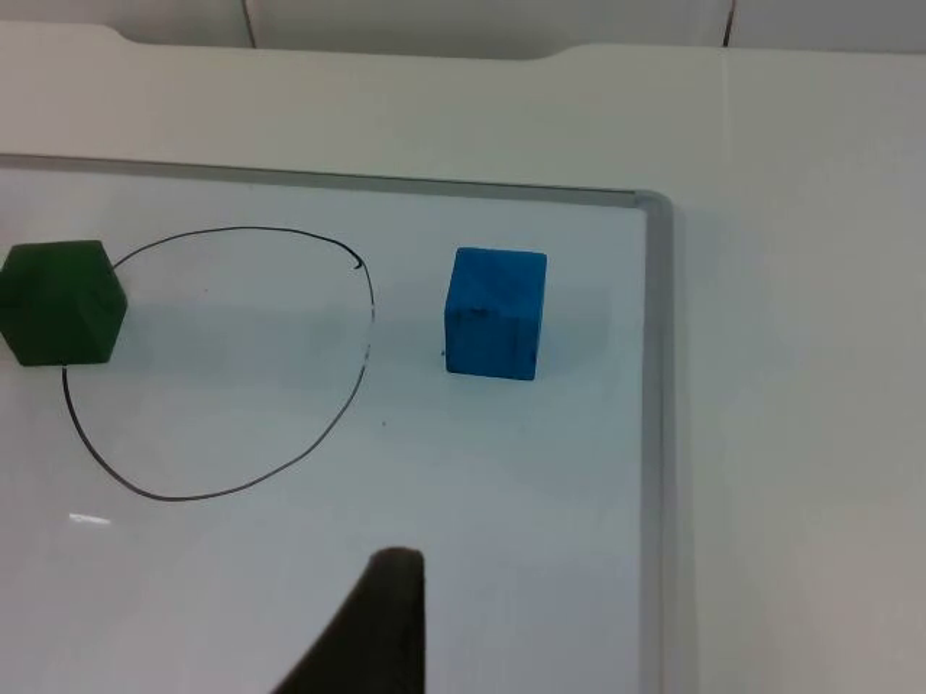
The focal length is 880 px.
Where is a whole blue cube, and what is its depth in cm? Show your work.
Location: (495, 313)
Endpoints: (487, 376), (499, 250)
Size in pixels = √((499 - 487)² + (376 - 250)²) = 127 px
True size ≈ 6.7 cm
Depth = focal length · true size / size in pixels = 880 · 6.7 / 127 = 46.4 cm
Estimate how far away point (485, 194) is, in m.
0.584
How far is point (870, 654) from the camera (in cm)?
37.6
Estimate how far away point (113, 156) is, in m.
0.633
